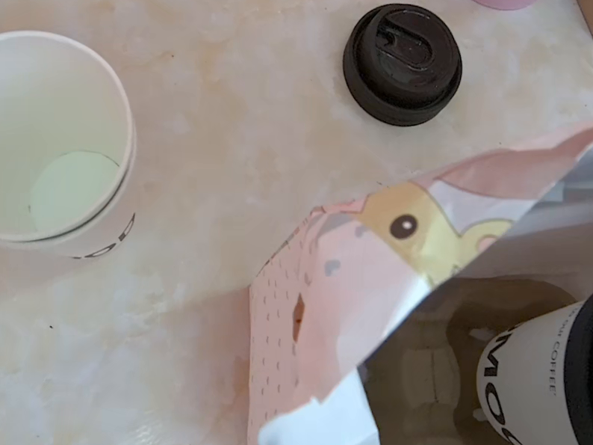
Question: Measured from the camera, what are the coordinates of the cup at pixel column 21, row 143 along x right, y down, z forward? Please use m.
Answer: [-0.145, -0.030, 0.278]

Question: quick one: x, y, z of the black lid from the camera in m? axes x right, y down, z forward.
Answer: [0.085, -0.099, 0.366]

